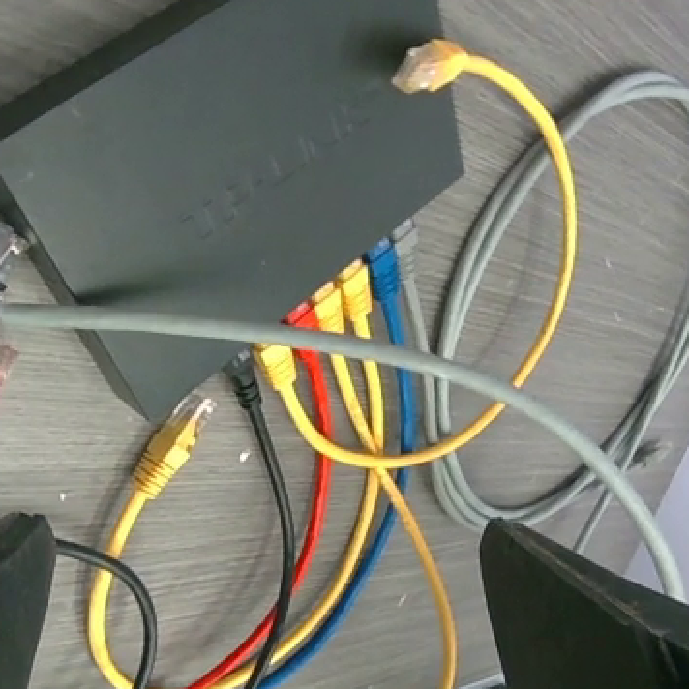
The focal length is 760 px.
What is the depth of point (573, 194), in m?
0.360
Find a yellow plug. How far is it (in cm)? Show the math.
Pixel: (171, 446)
Edges: (137, 488), (210, 400)
Apparent size = sqrt((210 - 137)^2 + (488 - 400)^2) = 114 px
Physical size: about 4.2 cm
Depth = focal length * physical size / apparent size = 760 * 4.2 / 114 = 28.0 cm
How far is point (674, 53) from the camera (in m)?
0.395
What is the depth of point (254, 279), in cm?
25.2
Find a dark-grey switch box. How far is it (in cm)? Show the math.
Pixel: (223, 155)
Edges: (167, 10), (326, 279)
Apparent size = sqrt((326 - 167)^2 + (279 - 10)^2) = 312 px
Physical size: about 9.8 cm
Depth = focal length * physical size / apparent size = 760 * 9.8 / 312 = 23.9 cm
